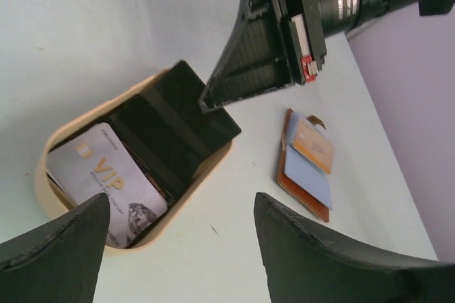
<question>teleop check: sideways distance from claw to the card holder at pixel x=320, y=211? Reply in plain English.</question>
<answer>Approximately 7.2 inches to the right.</answer>
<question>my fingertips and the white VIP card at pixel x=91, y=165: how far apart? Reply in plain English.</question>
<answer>I'd put it at 3.8 inches.</answer>
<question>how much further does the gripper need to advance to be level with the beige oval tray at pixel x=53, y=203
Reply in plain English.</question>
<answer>I'd say 0.6 inches.</answer>
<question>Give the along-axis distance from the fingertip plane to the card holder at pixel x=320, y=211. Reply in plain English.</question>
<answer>4.7 inches forward.</answer>
